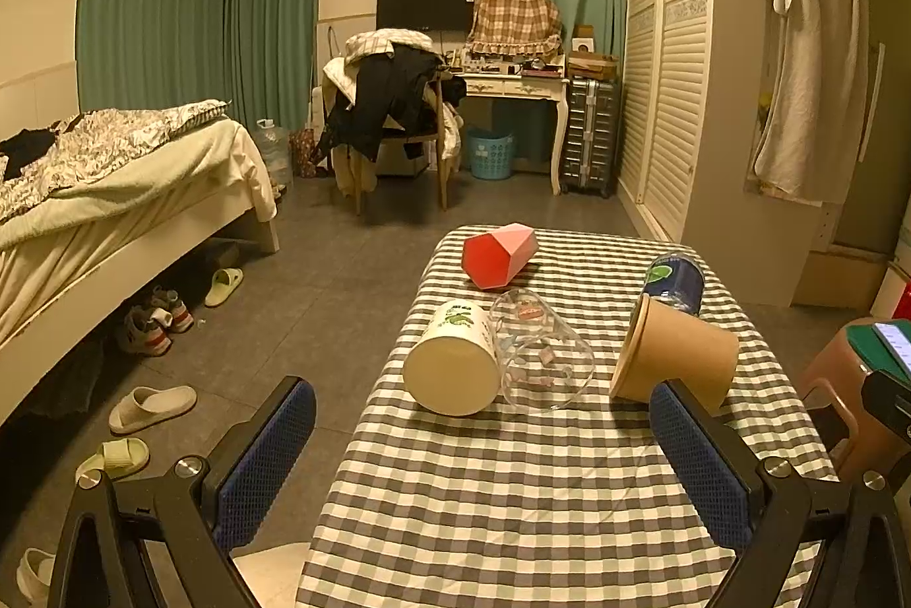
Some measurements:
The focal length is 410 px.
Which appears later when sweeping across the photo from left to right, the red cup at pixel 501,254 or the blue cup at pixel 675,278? the blue cup
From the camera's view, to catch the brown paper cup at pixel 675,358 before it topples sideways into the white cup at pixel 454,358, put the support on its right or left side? left
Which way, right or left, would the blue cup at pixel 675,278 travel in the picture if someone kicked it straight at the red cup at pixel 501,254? left
